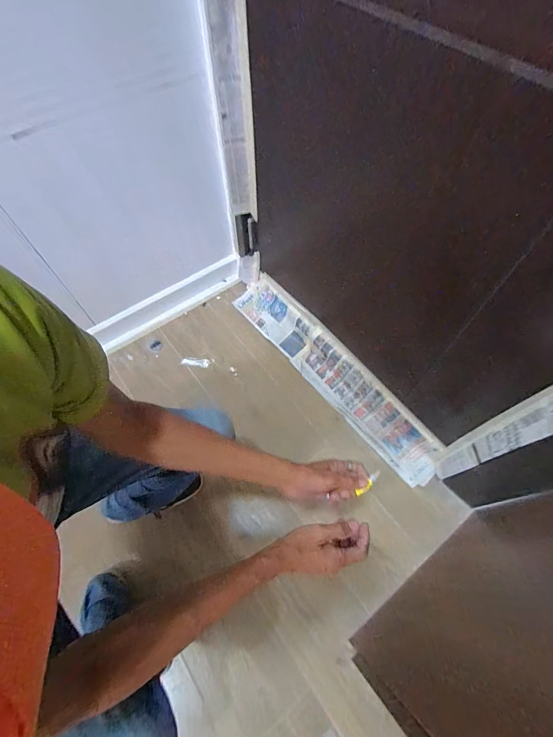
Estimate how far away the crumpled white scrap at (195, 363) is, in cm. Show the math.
Endpoints: (180, 362), (210, 363)
Physical span ≈ 10.3 cm
Apparent span = √((210 - 180)² + (363 - 362)²) = 30 px
Focal length ≈ 340 px
Depth = focal length · physical span / apparent span = 340 · 10.3 / 30 = 116.7 cm
